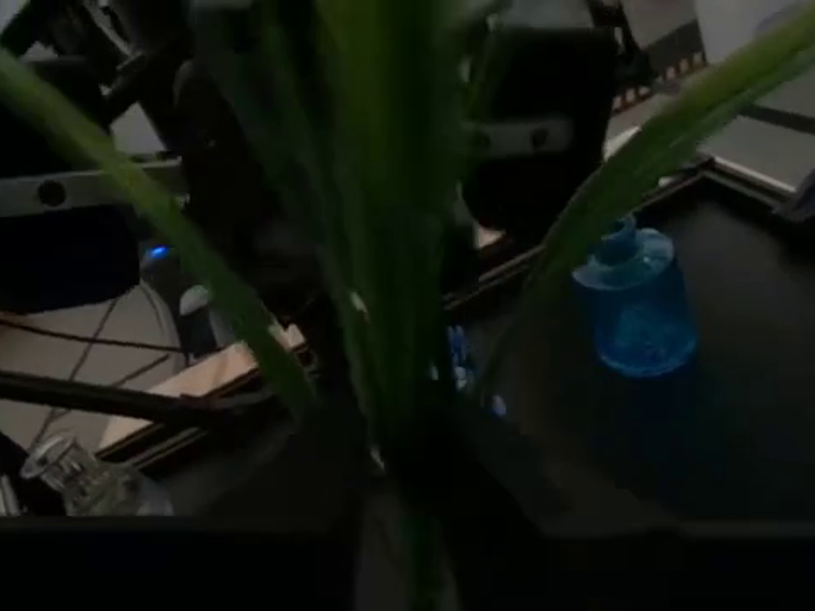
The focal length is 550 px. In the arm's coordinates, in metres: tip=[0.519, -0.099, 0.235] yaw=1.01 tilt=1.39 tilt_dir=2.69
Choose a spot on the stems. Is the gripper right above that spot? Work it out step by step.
Stems: pixel (386, 391)
Where the gripper would land: (400, 401)
Offset right in the picture ~ 0.002 m
Offset up in the picture ~ -0.011 m
Picture right, in the arm's axes = (cos(yaw), sin(yaw)) = (cos(1.01), sin(1.01)) = (0.532, 0.847)
Picture up, in the arm's axes = (-sin(yaw), cos(yaw)) = (-0.847, 0.532)
Move = offset right * picture right + offset up * picture up = 0.002 * (0.532, 0.847) + (-0.011) * (-0.847, 0.532) = (0.010, -0.004) m
Goal = tip + move = (0.519, -0.099) + (0.010, -0.004) = (0.529, -0.103) m
Length of the move = sqrt(0.010**2 + (-0.004)**2) = 0.011 m
Lined up (within 0.02 m)? 0.011 < 0.02, so yes
